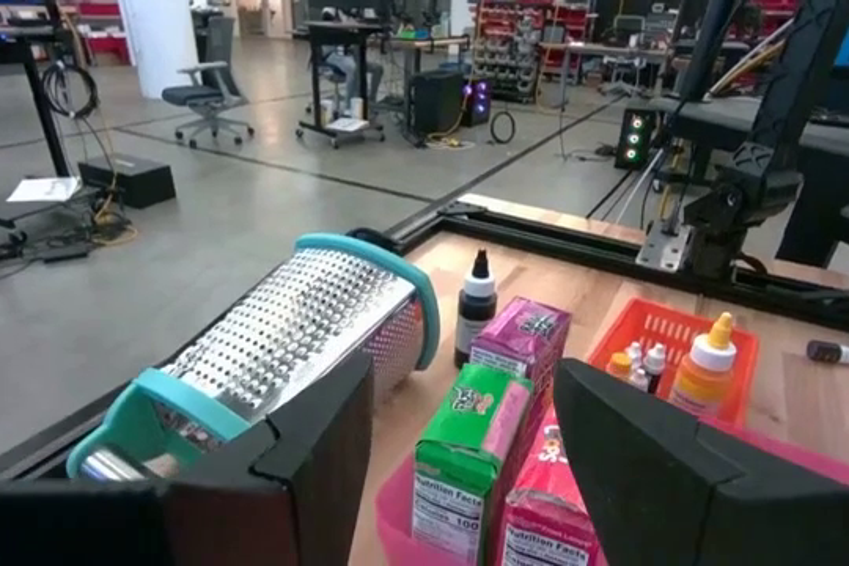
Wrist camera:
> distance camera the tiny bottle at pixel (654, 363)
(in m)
Close to 0.436 m.
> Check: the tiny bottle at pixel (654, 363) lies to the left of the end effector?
no
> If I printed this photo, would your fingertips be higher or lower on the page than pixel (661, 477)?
In the photo, the fingertips appear higher than pixel (661, 477).
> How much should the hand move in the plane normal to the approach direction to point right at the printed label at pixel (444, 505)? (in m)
Move 0.001 m right and 0.124 m down.
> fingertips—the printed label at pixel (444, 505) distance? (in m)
It measures 0.156 m.
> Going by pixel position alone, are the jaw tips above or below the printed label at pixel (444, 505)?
In the image, the jaw tips are above the printed label at pixel (444, 505).
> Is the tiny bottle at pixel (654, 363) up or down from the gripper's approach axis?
Move the gripper down.
